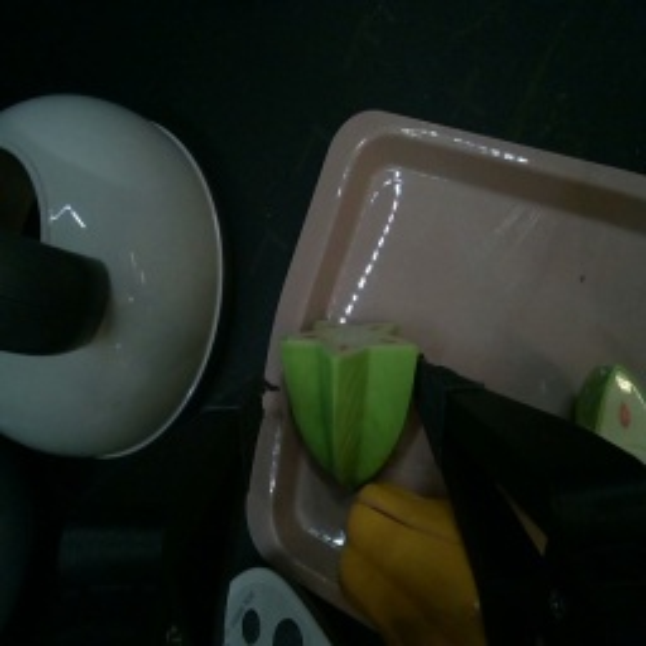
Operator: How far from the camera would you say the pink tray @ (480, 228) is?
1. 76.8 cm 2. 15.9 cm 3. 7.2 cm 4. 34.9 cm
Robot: 2.
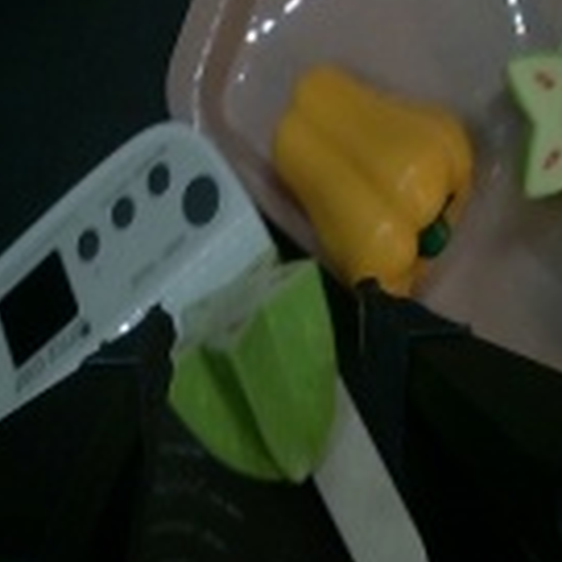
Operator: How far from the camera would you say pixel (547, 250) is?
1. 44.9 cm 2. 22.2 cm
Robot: 2.
